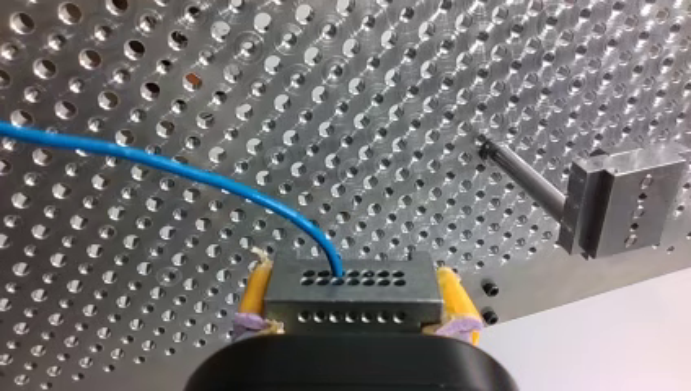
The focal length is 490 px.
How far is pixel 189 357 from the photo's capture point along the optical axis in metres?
0.334

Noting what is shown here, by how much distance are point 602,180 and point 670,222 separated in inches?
9.50

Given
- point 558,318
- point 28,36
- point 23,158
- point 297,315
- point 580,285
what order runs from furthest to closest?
point 558,318, point 580,285, point 23,158, point 28,36, point 297,315

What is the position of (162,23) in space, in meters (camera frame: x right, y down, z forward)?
(-0.084, -0.084, 0.223)

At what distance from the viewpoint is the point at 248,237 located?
0.294 meters

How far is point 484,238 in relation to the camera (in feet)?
1.109

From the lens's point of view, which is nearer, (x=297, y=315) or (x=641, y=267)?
(x=297, y=315)

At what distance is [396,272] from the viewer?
0.123 m

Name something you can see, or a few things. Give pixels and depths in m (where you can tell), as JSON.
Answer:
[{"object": "metal holder block", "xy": [621, 204], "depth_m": 0.187}, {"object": "grey connector", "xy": [351, 303], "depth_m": 0.111}, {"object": "blue cable", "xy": [163, 163]}]

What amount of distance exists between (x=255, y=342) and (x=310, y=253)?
0.228m

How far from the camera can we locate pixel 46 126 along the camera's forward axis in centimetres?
23.5

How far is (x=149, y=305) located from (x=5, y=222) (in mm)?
91

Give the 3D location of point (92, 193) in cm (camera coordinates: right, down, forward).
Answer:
(-13.3, -0.8, 25.7)

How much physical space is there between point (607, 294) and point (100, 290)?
378mm

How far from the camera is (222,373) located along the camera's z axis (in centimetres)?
7.8

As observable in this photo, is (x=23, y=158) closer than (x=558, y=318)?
Yes

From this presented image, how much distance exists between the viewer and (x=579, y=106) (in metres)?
0.298

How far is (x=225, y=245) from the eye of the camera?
0.293 m
